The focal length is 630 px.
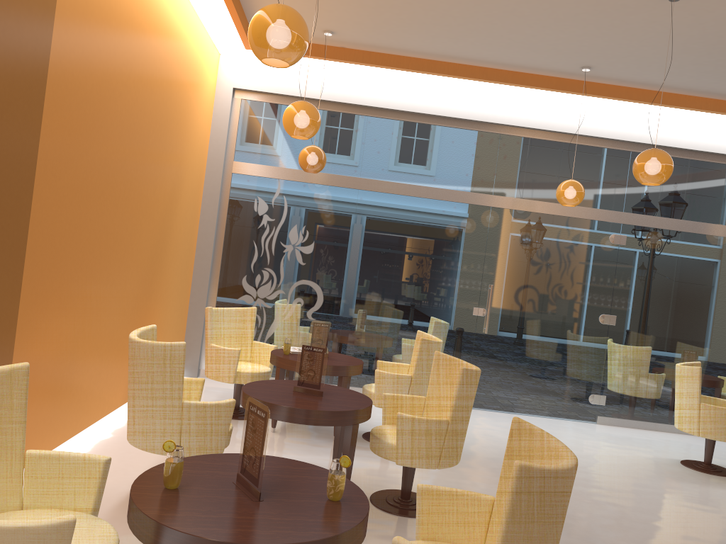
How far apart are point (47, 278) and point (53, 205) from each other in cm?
45

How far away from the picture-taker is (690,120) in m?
7.69

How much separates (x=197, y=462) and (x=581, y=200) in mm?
5336

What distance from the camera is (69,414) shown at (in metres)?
4.37

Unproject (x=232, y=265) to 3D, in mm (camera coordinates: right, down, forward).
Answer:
(-1582, -73, 7603)

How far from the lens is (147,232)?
5580mm

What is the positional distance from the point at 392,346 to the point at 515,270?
177cm

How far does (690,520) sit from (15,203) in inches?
196

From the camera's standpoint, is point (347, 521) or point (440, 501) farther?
point (440, 501)

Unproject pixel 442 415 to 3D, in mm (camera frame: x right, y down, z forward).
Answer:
(565, 1026, 4495)

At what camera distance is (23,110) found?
3283mm

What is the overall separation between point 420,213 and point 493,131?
1.35 metres

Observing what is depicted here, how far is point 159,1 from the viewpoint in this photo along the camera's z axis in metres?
5.14

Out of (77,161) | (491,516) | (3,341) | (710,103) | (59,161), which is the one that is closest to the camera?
(491,516)

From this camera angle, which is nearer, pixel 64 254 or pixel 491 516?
pixel 491 516

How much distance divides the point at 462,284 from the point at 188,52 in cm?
403

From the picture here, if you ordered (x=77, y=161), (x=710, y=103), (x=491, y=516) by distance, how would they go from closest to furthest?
1. (x=491, y=516)
2. (x=77, y=161)
3. (x=710, y=103)

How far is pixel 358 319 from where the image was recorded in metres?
7.66

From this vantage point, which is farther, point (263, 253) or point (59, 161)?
point (263, 253)

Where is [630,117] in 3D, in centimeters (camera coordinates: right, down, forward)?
(326, -189, 766)

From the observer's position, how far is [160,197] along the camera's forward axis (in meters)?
5.85

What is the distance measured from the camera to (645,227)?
7.77m

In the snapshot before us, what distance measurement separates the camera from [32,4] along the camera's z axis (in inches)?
128
